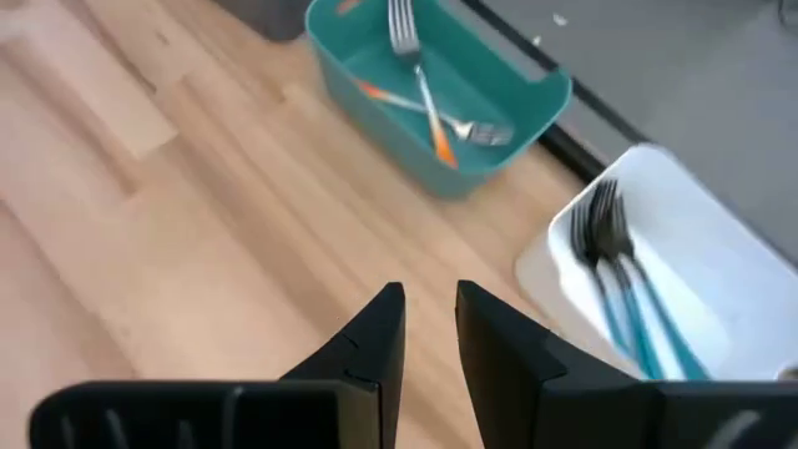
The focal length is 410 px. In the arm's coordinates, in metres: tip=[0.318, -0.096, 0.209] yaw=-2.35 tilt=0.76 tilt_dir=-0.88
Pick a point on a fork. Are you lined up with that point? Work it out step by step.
Fork: pixel (405, 44)
Going straight down, the gripper lands at: (383, 360)
Error right in the image ≈ 0.016 m
Error up in the image ≈ 0.288 m
Image right, in the arm's axes = (cos(yaw), sin(yaw)) = (cos(-2.35), sin(-2.35)) = (-0.703, -0.711)
Image up, in the arm's axes = (-sin(yaw), cos(yaw)) = (0.711, -0.703)
Move = error right * image right + error up * image up = 0.016 * (-0.703, -0.711) + 0.288 * (0.711, -0.703) = (0.194, -0.214) m
Goal = tip + move = (0.318, -0.096) + (0.194, -0.214) = (0.512, -0.310) m
Length of the move = sqrt(0.194^2 + (-0.214)^2) = 0.289 m
Lined up (within 0.02 m)? 0.289 >= 0.02, so no
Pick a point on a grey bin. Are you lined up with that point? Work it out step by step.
Grey bin: pixel (269, 23)
Going straight down, the gripper lands at: (383, 360)
Error right in the image ≈ -0.120 m
Error up in the image ≈ 0.320 m
Image right, in the arm's axes = (cos(yaw), sin(yaw)) = (cos(-2.35), sin(-2.35)) = (-0.703, -0.711)
Image up, in the arm's axes = (-sin(yaw), cos(yaw)) = (0.711, -0.703)
Move = error right * image right + error up * image up = -0.120 * (-0.703, -0.711) + 0.320 * (0.711, -0.703) = (0.312, -0.140) m
Goal = tip + move = (0.318, -0.096) + (0.312, -0.140) = (0.630, -0.236) m
Length of the move = sqrt(0.312^2 + (-0.140)^2) = 0.342 m
Lined up (within 0.02 m)? 0.342 >= 0.02, so no
